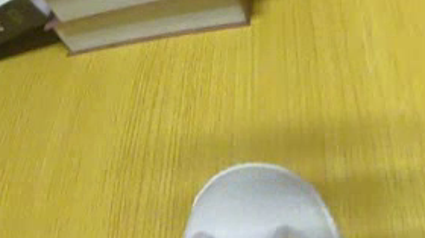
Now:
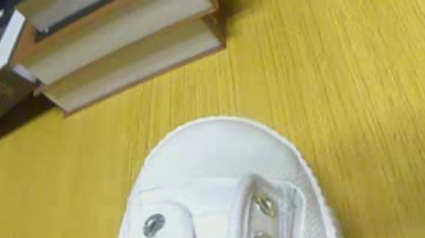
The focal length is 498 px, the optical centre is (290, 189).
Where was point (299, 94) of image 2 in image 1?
[316, 89]
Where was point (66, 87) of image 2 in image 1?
[79, 27]
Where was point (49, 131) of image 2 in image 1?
[48, 66]
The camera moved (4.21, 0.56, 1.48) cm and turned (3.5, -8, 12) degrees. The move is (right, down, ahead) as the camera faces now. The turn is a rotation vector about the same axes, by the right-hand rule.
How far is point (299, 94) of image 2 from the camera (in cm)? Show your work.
Match in image 1: (316, 89)
Lens distortion: too large to triangulate
Depth by eye: about 30.8 cm
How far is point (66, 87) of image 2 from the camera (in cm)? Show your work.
Match in image 1: (79, 27)
Lens distortion: too large to triangulate
Depth by eye: about 38.1 cm
